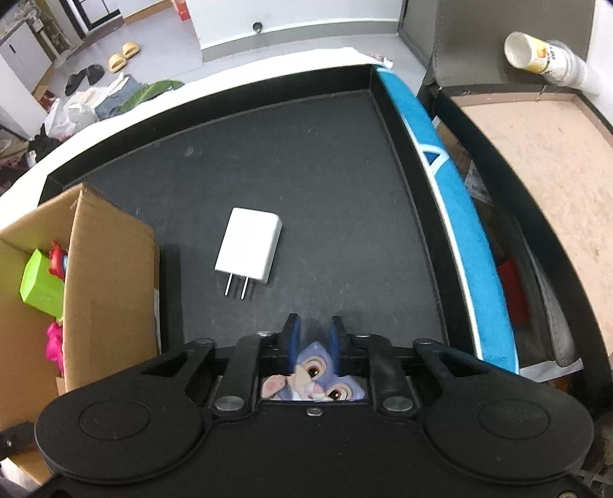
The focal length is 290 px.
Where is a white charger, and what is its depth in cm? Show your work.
Position in the image: (249, 241)
Edges: (220, 246), (272, 260)
Apparent size = √((272 - 220)² + (260 - 246)²) = 54 px
Real size ≈ 3.9 cm
Depth = focal length × real size / apparent size = 290 × 3.9 / 54 = 20.9 cm
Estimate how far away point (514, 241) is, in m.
0.24
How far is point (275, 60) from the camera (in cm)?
29.1
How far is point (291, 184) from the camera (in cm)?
22.8
